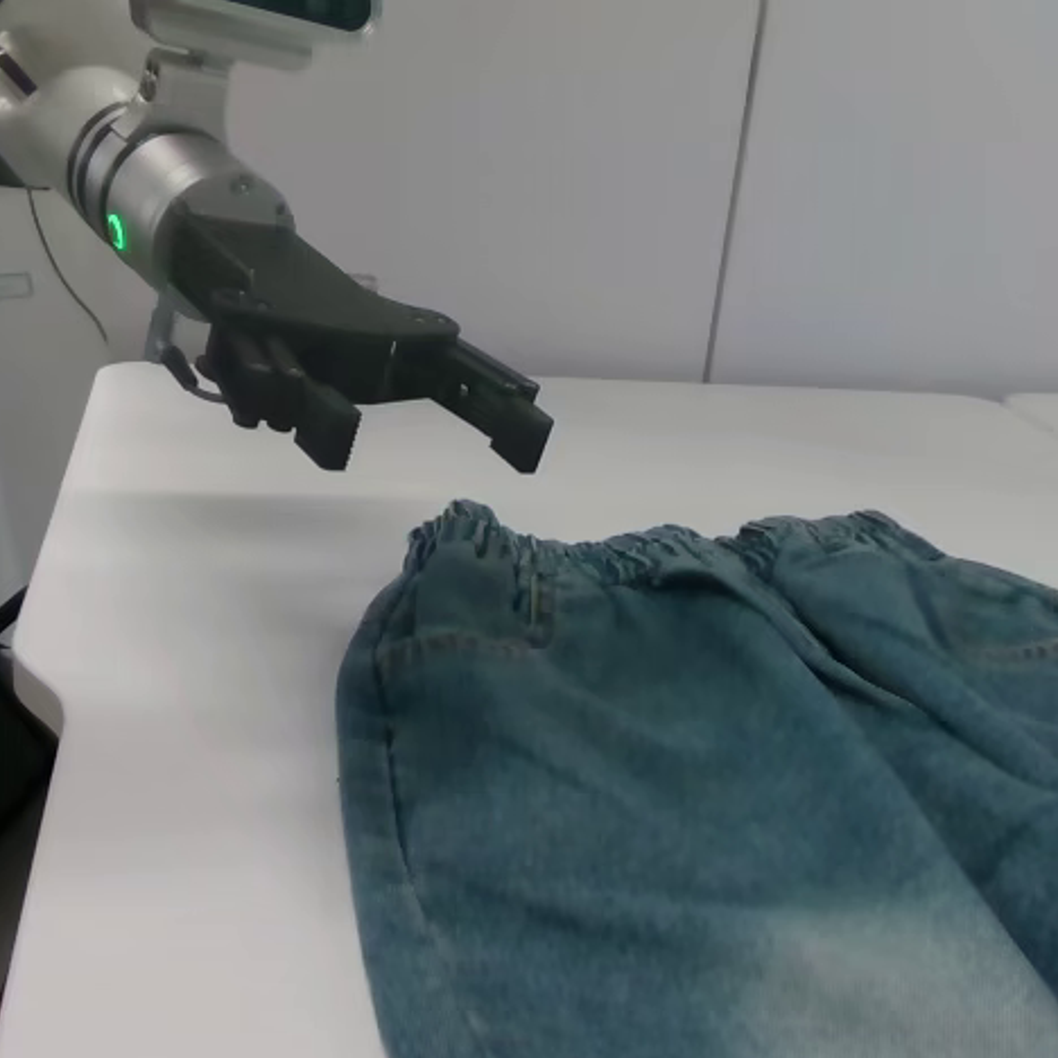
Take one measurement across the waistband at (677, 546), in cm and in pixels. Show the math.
Physical span ~ 23.9 cm
Opposite edges: (410, 540), (941, 552)
Span in pixels = sqrt((941 - 410)**2 + (552 - 540)**2) = 531 px
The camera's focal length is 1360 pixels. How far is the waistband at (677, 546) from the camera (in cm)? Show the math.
Depth = focal length * physical span / span in pixels = 1360 * 23.9 / 531 = 61.2 cm
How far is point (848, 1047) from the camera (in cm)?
34.8
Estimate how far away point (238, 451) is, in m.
0.75
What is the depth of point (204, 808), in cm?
42.4
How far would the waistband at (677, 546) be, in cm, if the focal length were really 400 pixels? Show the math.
Depth = focal length * physical span / span in pixels = 400 * 23.9 / 531 = 18.0 cm
